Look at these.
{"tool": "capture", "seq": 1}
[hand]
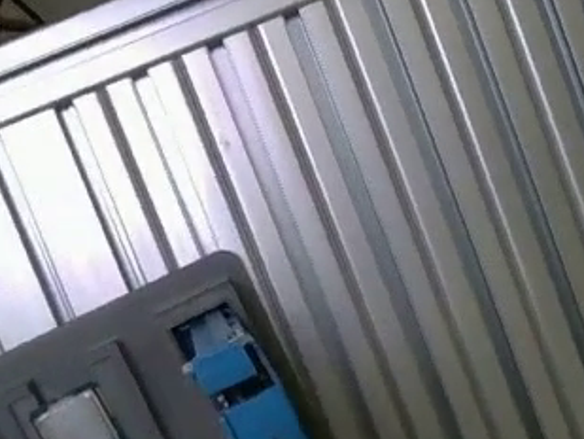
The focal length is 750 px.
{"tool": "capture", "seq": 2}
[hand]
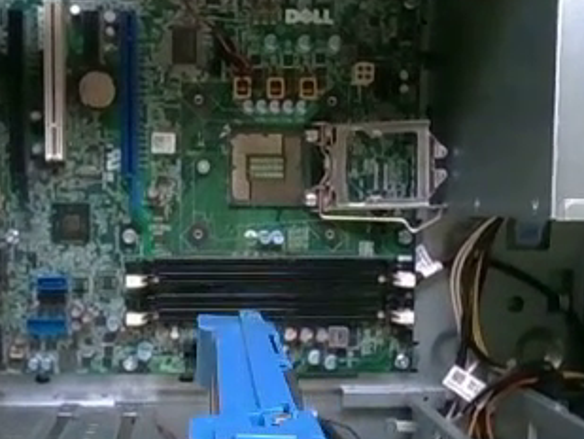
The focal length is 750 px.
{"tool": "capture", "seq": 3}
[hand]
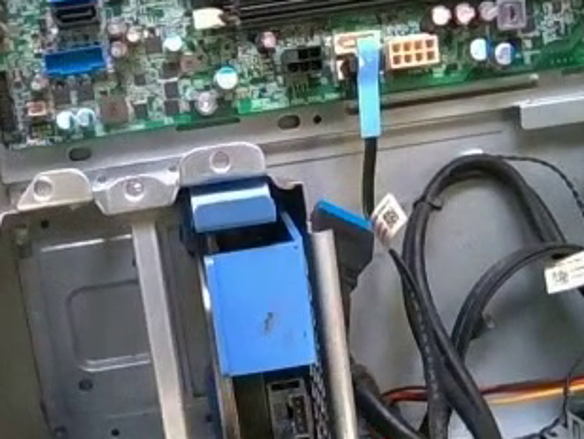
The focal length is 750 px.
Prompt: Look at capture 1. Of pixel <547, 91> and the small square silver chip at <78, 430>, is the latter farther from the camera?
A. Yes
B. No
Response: B

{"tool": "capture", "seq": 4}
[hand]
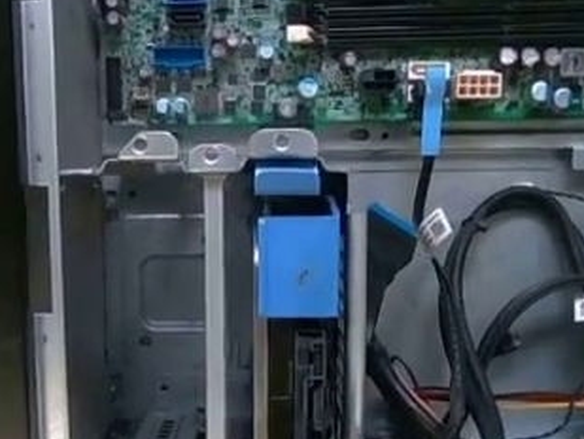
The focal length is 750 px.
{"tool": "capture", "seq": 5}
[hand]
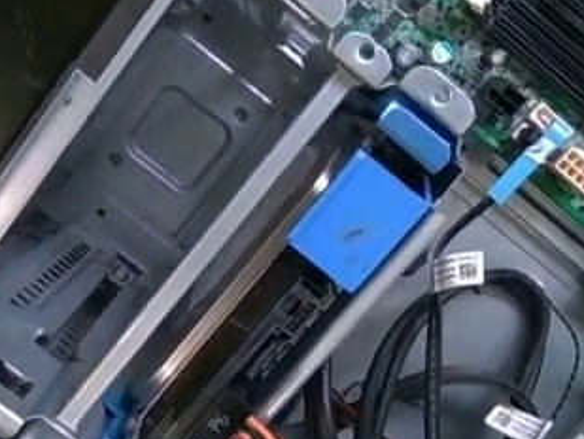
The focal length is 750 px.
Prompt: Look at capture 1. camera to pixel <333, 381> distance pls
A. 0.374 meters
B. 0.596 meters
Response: A

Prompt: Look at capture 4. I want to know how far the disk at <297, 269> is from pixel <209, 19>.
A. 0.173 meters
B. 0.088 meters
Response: A

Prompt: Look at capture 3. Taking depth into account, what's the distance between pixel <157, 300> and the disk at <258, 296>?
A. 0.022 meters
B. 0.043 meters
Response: A

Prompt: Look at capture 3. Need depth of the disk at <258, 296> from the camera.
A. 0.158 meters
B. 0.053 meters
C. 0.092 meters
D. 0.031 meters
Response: A

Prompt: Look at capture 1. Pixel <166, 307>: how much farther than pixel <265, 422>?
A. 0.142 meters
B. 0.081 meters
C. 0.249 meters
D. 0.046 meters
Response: A

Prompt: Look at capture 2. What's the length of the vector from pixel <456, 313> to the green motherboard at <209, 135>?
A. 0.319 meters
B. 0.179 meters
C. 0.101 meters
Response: B

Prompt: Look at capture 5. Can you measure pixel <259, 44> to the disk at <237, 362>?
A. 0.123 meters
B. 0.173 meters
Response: B

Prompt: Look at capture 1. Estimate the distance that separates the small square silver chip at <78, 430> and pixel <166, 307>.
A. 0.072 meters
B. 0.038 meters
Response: A

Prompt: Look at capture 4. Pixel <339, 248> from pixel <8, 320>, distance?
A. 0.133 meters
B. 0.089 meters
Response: B

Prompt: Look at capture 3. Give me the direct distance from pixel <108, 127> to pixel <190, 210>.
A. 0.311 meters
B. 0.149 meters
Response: B

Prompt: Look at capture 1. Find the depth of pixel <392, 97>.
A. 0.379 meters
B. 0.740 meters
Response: A

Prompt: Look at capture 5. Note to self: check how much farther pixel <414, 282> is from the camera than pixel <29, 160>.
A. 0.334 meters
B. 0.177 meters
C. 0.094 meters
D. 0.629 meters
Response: B

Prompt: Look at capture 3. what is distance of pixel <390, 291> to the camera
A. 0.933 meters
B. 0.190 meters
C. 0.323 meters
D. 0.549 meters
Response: C

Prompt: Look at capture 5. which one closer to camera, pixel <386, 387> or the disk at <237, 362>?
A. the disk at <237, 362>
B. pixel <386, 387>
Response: A

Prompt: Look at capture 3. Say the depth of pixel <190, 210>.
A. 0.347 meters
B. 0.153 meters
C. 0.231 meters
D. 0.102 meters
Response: B

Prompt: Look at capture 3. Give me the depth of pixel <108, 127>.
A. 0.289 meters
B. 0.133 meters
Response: A

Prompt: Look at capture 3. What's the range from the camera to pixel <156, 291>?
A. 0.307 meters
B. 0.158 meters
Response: B

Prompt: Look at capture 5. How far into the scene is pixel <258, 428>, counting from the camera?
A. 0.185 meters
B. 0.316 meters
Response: A

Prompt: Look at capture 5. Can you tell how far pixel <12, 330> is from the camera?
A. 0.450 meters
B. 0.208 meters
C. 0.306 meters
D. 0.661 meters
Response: B

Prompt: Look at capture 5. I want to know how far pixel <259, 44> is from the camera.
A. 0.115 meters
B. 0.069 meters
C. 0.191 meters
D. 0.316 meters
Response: D

